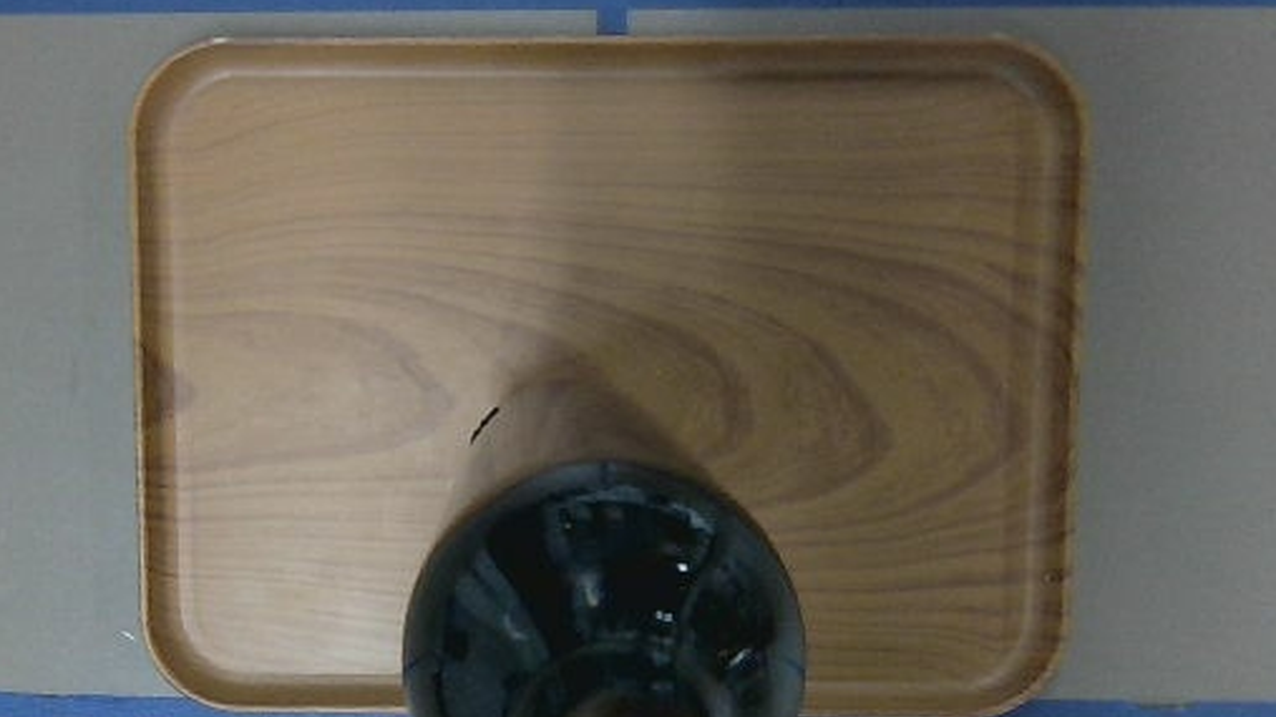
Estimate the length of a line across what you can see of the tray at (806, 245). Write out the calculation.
Actual size ≈ 31.3 cm
Edges: (139, 379), (1073, 379)
Apparent size = 1073 − 139 = 934 px
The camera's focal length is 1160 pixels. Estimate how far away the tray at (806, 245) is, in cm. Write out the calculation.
Distance = focal length × actual size / apparent size = 1160 × 31.3 / 934 = 38.9 cm
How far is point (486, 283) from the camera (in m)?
0.389
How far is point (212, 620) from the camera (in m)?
0.401
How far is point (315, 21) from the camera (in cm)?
38.5
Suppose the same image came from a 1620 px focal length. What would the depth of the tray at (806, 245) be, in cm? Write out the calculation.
Distance = focal length × actual size / apparent size = 1620 × 31.3 / 934 = 54.3 cm
